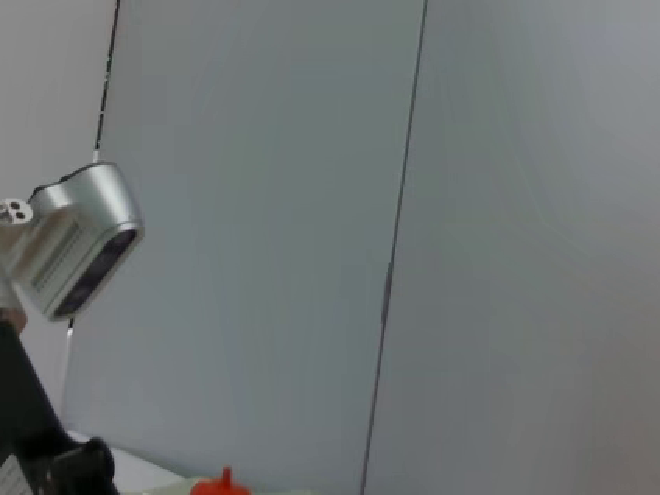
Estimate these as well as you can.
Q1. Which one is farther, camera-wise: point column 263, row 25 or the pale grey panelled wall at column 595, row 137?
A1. point column 263, row 25

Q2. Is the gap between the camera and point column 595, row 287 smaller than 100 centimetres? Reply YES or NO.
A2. YES

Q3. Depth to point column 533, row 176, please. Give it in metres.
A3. about 0.698 metres

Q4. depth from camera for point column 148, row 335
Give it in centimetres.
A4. about 95.9 centimetres

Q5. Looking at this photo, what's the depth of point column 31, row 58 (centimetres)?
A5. about 97.7 centimetres

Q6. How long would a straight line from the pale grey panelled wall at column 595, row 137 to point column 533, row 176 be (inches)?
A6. about 2.2 inches

